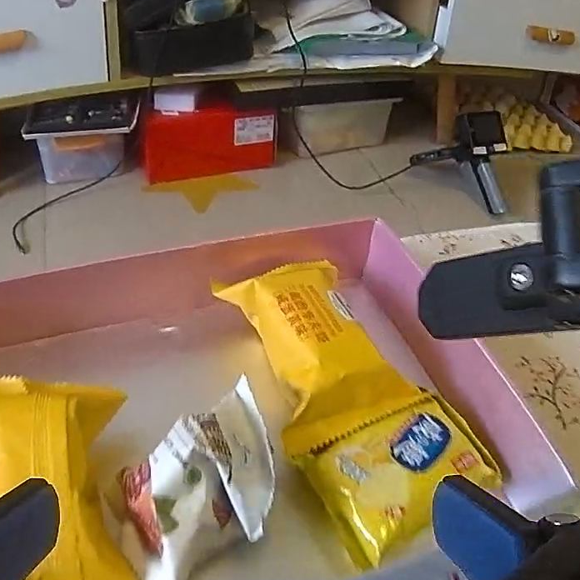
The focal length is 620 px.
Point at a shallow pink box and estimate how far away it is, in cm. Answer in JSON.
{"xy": [507, 410], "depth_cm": 27.1}
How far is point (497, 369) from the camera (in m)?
0.276
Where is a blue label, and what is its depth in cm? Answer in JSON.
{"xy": [422, 442], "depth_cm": 26.8}
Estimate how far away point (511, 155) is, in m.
1.200
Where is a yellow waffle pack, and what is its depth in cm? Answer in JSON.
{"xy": [313, 334], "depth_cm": 28.6}
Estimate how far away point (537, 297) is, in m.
0.117
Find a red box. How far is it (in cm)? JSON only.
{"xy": [205, 135], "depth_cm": 101.6}
